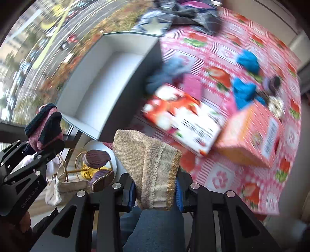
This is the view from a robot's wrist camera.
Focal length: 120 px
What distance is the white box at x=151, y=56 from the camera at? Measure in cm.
23.8 centimetres
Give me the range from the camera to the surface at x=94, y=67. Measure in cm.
31.4 centimetres
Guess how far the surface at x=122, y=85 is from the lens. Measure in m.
0.320 metres
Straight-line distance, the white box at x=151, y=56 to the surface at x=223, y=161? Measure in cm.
30.8 centimetres
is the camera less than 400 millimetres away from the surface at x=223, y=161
yes
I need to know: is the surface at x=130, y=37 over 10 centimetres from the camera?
yes
